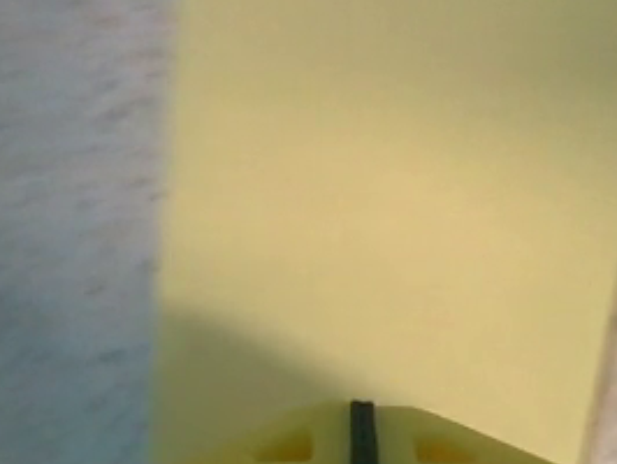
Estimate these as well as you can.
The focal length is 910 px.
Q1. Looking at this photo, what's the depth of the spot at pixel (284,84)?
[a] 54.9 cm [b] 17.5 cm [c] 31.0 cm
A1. [b] 17.5 cm

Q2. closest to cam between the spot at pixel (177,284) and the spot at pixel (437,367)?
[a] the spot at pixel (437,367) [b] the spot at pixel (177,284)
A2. [a] the spot at pixel (437,367)

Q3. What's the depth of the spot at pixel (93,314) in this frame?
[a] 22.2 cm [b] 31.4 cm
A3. [a] 22.2 cm

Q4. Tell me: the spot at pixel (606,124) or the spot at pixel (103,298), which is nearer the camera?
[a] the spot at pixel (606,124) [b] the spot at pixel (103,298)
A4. [a] the spot at pixel (606,124)

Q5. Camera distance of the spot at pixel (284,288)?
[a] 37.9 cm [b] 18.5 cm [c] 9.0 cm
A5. [b] 18.5 cm

